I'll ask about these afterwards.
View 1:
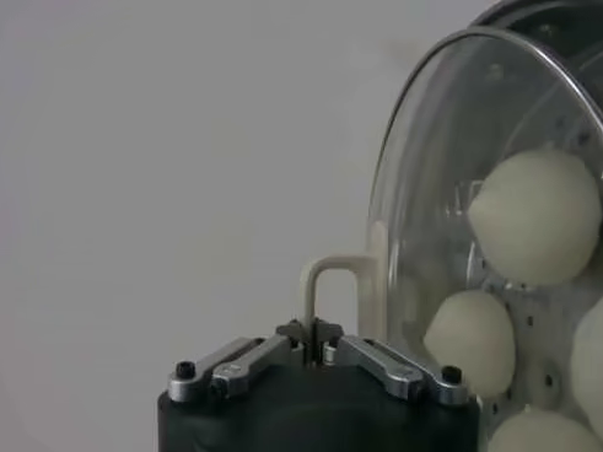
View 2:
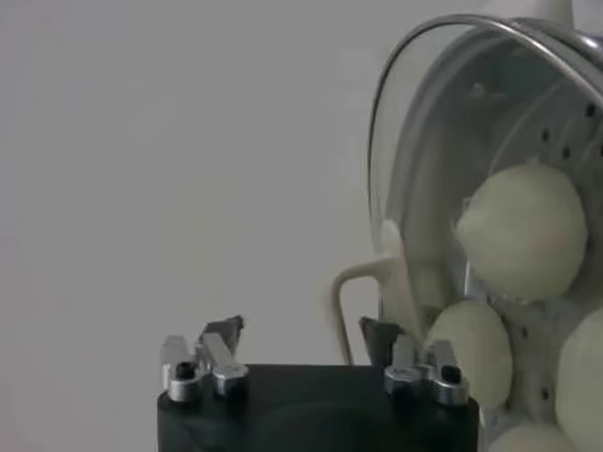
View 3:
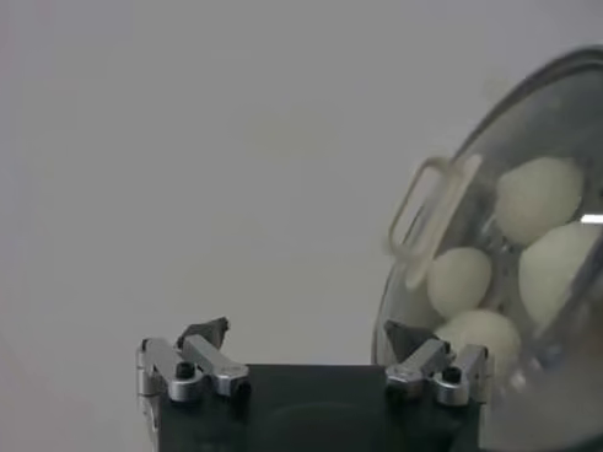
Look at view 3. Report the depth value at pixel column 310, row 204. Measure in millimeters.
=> 658 mm
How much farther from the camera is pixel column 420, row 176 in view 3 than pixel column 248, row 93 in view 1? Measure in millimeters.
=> 142 mm
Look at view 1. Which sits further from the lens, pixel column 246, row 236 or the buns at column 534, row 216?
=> pixel column 246, row 236
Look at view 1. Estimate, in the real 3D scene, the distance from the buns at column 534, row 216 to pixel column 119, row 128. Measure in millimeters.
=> 487 mm
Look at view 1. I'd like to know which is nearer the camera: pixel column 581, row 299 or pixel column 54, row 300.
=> pixel column 581, row 299
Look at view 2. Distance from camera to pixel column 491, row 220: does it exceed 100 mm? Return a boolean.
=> true
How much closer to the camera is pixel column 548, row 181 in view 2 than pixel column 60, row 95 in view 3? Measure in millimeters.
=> 421 mm
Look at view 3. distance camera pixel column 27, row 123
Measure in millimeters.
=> 616 mm
